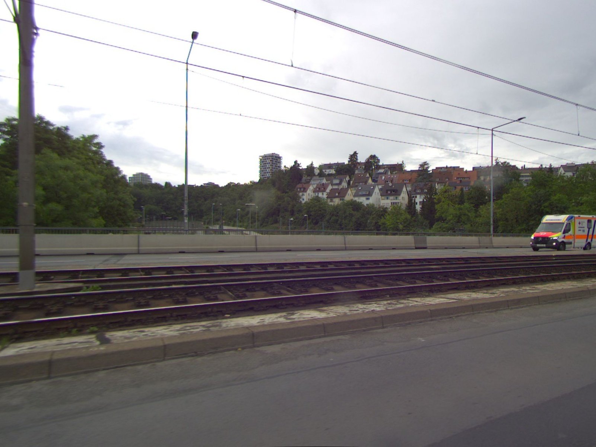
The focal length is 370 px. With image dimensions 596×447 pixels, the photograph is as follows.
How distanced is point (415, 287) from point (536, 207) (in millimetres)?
70272

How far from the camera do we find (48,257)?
14690 millimetres

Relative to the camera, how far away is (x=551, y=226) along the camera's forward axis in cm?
2771

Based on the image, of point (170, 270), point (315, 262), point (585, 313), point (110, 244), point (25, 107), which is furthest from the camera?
point (110, 244)

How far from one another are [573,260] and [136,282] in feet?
58.9

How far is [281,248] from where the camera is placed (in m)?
21.6

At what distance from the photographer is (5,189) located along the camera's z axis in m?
20.0

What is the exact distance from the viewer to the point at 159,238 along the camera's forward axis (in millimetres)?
18853

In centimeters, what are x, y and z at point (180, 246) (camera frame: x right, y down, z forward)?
(-600, 112, 1924)

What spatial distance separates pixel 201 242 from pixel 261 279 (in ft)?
36.6

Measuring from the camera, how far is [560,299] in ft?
24.4

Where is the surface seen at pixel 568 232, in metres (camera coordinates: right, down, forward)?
(19.80, 0.64, 25.82)

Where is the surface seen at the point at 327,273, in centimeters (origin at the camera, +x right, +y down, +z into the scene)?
(83, 138, 1036)

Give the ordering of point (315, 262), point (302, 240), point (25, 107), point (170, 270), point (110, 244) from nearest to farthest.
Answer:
point (25, 107), point (170, 270), point (315, 262), point (110, 244), point (302, 240)

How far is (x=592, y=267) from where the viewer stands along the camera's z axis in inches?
551

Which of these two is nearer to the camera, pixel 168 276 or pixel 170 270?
pixel 168 276

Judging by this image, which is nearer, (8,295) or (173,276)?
(8,295)

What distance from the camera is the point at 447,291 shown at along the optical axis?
8.44m

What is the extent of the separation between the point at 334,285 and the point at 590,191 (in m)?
69.9

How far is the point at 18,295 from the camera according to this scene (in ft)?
22.9

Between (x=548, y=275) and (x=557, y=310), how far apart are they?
18.6 ft

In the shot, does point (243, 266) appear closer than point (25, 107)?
No

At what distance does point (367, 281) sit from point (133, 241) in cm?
1324
